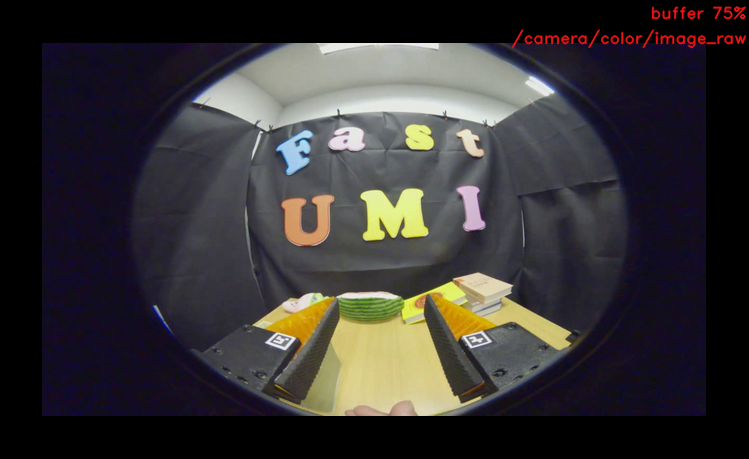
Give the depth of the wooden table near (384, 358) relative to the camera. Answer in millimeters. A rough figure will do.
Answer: 362 mm from the camera.
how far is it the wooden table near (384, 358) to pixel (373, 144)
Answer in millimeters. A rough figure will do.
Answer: My estimate is 1115 mm.
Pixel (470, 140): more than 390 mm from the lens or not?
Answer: yes
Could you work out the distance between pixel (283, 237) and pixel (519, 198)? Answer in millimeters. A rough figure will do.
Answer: I'd say 1556 mm.
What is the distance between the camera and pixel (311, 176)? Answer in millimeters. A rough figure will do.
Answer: It's 850 mm away.
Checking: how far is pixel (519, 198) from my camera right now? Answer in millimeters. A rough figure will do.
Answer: The depth is 876 mm.
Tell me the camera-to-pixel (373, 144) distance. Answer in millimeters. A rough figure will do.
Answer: Approximately 840 mm.
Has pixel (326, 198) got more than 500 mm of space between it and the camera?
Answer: yes
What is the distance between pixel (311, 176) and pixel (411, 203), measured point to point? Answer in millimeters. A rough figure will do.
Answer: Roughly 581 mm in a straight line.
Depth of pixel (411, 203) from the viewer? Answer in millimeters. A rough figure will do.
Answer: 867 mm from the camera.
